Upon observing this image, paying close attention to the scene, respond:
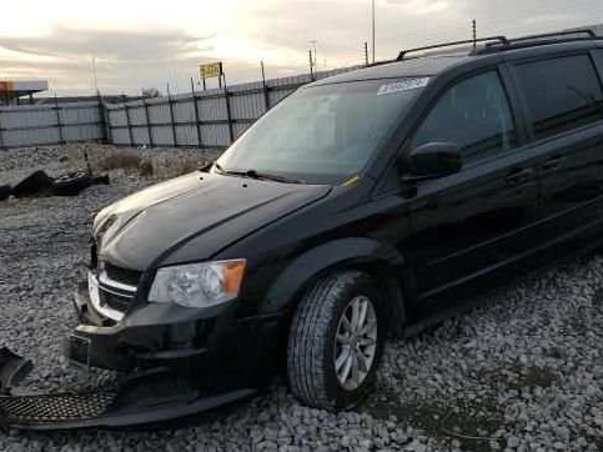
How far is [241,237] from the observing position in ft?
9.18

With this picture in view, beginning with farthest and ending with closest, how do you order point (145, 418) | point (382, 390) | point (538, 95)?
point (538, 95) > point (382, 390) > point (145, 418)

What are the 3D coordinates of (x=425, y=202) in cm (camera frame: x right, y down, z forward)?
(69, -13, 328)

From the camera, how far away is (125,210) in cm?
365

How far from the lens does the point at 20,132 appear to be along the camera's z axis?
33536 mm

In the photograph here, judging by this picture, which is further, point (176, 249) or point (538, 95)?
point (538, 95)

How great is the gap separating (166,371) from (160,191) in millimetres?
1507

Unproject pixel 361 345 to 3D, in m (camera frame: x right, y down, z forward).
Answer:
(0.32, 0.64, 3.15)

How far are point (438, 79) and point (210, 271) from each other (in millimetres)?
1850

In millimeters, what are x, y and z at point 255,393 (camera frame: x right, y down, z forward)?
(-217, 795, 2819)

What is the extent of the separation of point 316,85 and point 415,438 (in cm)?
263

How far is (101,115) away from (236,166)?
114 feet

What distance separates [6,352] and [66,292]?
1968 mm

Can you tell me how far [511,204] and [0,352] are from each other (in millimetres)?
3281

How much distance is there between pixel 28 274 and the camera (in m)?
6.52

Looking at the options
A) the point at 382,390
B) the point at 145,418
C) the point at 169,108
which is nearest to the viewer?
the point at 145,418

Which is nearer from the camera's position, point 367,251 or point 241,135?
point 367,251

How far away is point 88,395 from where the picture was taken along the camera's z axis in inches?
114

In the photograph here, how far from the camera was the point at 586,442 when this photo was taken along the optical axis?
8.94 ft

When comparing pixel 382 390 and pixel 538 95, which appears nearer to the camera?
pixel 382 390

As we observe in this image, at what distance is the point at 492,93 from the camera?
378 cm

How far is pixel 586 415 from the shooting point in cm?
293

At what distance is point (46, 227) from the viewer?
9.43m
